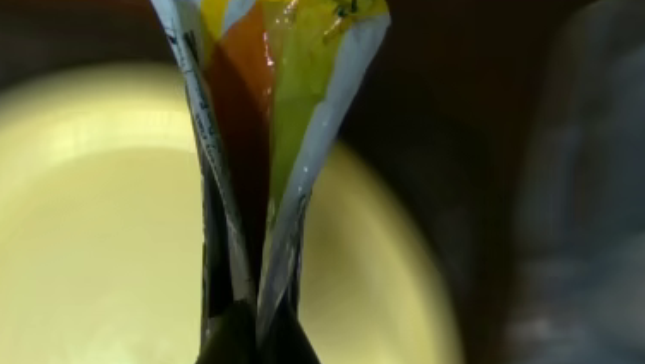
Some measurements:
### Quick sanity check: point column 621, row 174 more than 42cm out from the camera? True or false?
False

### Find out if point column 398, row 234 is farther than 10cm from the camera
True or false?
True

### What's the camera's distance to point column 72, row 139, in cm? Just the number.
17.3

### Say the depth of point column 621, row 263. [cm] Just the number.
19.0

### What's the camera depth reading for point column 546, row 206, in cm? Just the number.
19.7

